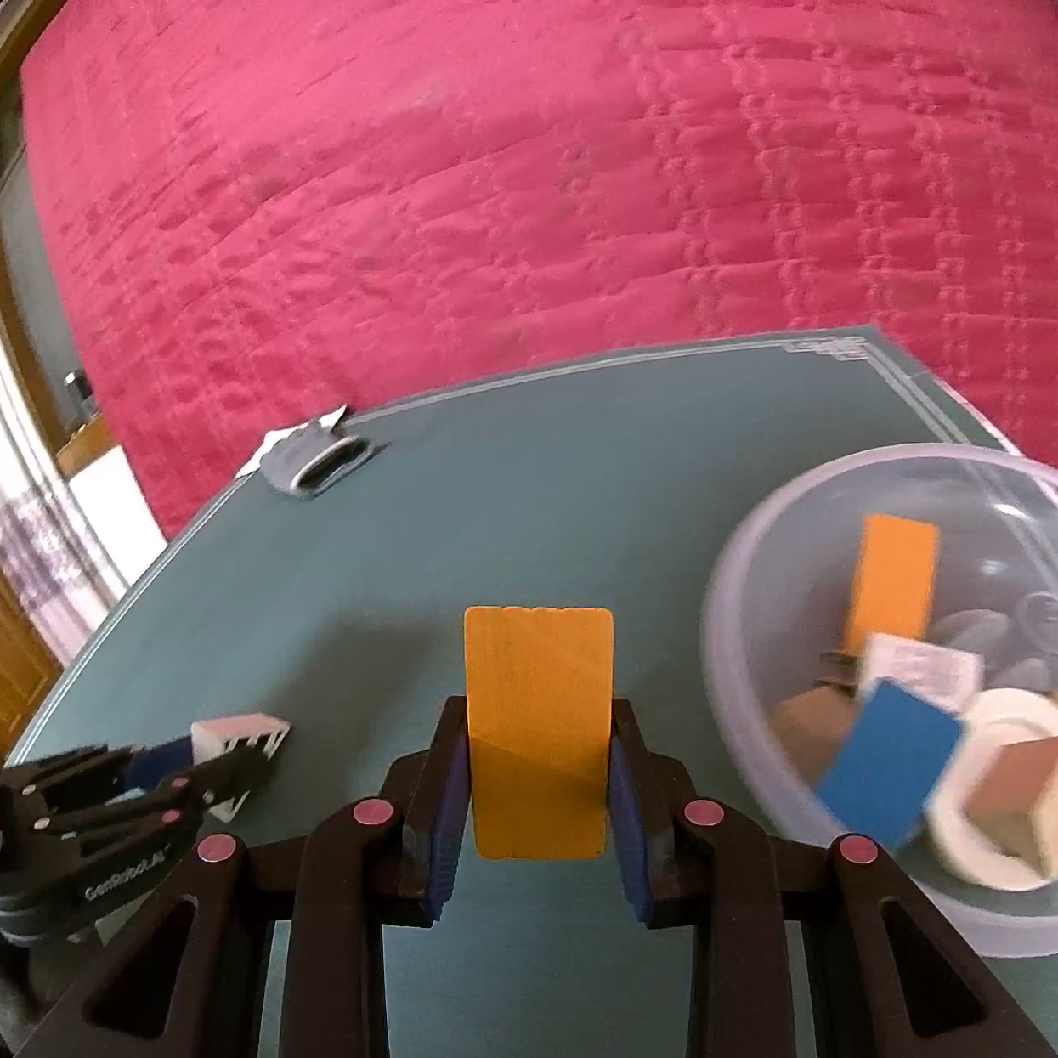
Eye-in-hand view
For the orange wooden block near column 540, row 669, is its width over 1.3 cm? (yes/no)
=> Yes
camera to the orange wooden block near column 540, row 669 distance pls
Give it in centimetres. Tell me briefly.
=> Roughly 10.2 cm from the viewpoint.
